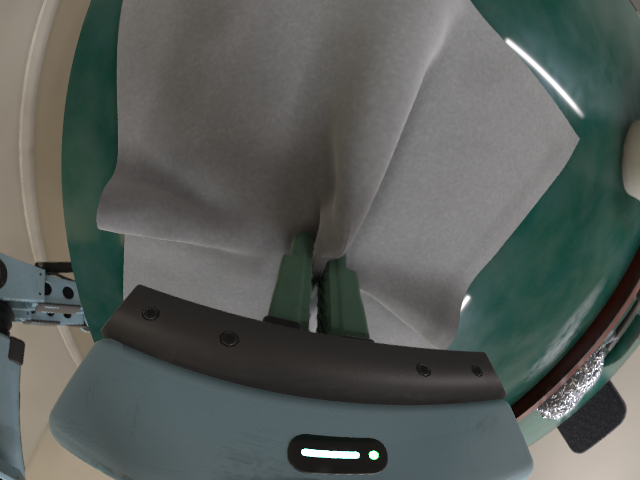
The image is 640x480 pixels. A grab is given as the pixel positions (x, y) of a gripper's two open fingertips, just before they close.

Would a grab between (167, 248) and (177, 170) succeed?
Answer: Yes

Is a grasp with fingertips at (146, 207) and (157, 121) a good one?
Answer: No

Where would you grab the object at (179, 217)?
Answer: [[168, 245], [185, 182]]

